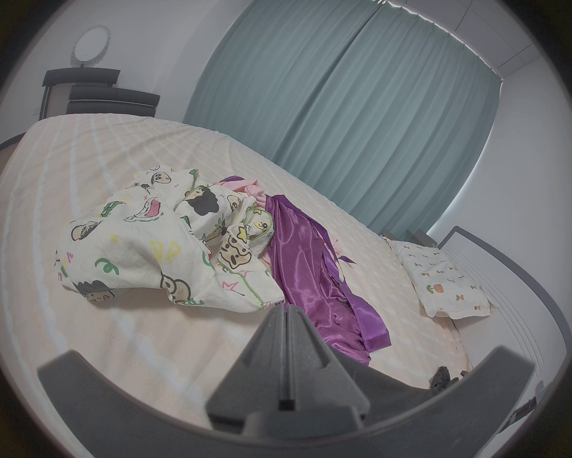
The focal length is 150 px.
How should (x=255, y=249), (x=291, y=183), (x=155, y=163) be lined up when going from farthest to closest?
(x=291, y=183) → (x=155, y=163) → (x=255, y=249)

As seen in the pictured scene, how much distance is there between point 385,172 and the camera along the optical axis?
1.154 metres

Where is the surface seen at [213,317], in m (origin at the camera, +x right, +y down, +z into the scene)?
(-0.081, 0.098, 0.149)

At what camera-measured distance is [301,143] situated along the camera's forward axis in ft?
4.317

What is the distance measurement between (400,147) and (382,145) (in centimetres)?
16.6

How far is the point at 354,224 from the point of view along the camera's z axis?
87.0 cm

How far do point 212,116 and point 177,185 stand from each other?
1836 millimetres

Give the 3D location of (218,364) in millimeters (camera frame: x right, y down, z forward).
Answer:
(-65, 131, 113)

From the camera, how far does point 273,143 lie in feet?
4.383

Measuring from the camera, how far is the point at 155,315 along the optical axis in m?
0.114

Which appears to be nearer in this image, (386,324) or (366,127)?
(386,324)

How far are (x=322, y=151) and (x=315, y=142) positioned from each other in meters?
0.108

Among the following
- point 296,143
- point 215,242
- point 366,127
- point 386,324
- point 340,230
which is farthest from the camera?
point 296,143

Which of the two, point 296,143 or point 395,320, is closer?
point 395,320

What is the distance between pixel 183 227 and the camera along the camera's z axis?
0.126m

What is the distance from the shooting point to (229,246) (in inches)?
7.36

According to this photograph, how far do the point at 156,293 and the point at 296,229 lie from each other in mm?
224

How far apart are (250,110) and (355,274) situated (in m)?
1.650

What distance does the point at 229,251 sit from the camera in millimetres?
187

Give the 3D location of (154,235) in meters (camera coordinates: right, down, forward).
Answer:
(-0.105, 0.005, 0.101)

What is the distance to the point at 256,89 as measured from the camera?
1176mm

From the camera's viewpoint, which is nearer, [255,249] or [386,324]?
[255,249]

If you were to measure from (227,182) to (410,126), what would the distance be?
5.032ft
